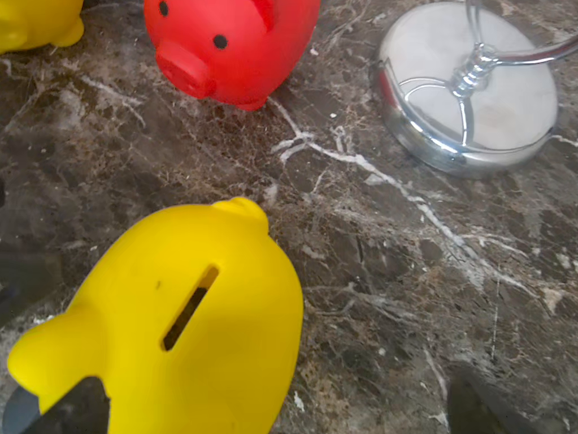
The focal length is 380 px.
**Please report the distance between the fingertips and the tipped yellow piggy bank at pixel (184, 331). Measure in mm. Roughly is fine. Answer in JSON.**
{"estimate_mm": 52}

